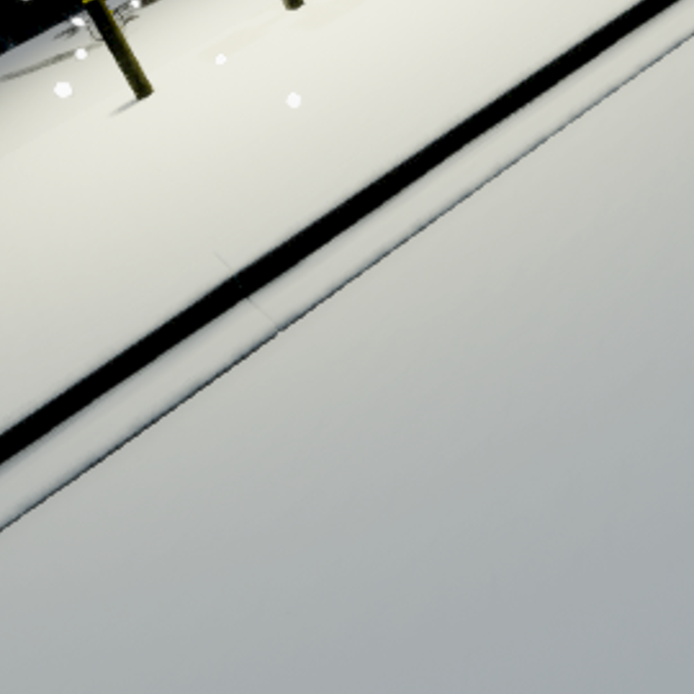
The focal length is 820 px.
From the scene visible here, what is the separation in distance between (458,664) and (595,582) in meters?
0.51

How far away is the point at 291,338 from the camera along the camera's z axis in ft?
15.1

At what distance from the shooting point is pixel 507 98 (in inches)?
208

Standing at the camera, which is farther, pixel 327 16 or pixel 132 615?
pixel 327 16

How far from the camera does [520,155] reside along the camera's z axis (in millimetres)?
4992

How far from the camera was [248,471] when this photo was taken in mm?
3975

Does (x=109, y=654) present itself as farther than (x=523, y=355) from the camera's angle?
No

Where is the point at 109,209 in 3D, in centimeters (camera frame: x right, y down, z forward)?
(-188, -110, 639)

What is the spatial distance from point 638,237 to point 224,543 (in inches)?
94.0

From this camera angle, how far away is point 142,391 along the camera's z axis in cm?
465

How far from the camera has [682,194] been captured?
415cm

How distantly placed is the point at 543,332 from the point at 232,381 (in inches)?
66.0

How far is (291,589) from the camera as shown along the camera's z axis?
3391mm

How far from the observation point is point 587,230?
4250 mm

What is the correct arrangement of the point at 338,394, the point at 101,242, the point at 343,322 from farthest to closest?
1. the point at 101,242
2. the point at 343,322
3. the point at 338,394

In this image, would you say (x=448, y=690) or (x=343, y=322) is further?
(x=343, y=322)

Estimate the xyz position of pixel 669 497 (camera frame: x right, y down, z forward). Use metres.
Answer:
(1.10, 0.48, 3.02)

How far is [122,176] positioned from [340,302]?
313 cm

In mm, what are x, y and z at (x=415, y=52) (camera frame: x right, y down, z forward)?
(560, -2400, 6375)

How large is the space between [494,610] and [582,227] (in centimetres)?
209

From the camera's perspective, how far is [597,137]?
4859 millimetres

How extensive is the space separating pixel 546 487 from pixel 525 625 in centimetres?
53

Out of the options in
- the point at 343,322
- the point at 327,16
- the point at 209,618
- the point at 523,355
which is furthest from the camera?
the point at 327,16
